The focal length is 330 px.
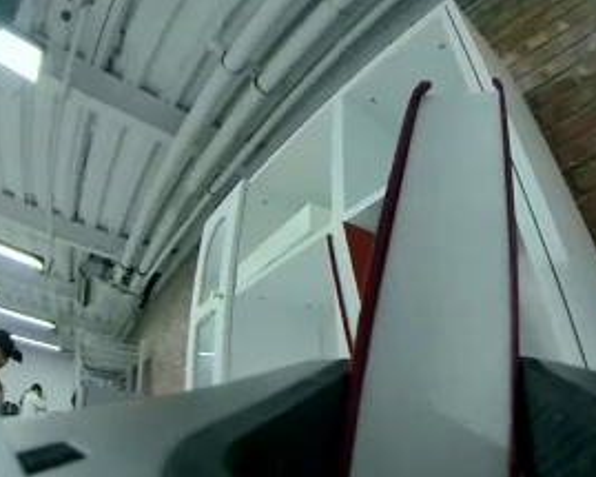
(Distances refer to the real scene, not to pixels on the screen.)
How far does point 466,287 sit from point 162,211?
2689 mm

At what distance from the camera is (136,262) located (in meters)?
3.21

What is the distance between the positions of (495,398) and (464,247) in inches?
1.75

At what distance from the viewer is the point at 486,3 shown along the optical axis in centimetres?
78.8

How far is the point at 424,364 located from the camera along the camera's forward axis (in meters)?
0.09

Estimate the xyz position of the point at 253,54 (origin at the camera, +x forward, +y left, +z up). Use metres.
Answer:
(1.322, 0.220, 0.728)

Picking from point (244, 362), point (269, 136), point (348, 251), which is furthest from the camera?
point (269, 136)

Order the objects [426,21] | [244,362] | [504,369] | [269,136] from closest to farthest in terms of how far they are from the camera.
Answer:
[504,369]
[426,21]
[244,362]
[269,136]

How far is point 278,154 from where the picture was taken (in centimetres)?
86.9

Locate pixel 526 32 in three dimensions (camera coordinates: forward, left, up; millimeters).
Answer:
(632, -548, 547)

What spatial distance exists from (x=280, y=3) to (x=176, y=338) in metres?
2.26

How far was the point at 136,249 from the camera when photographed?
2.92 meters

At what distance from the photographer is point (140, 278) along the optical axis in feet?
11.19

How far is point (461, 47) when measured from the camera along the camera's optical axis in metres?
0.41

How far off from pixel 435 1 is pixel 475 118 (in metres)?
1.33

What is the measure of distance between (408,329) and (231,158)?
1925 millimetres

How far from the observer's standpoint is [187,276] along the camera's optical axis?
2722mm

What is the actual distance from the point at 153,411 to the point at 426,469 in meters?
0.06

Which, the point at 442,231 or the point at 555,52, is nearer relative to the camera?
the point at 442,231

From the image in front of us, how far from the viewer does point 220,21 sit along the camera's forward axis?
1.58 metres

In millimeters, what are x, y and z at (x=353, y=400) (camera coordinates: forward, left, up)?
(90, -13, -45)

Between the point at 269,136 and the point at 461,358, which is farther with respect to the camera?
the point at 269,136

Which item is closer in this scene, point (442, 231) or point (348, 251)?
point (442, 231)
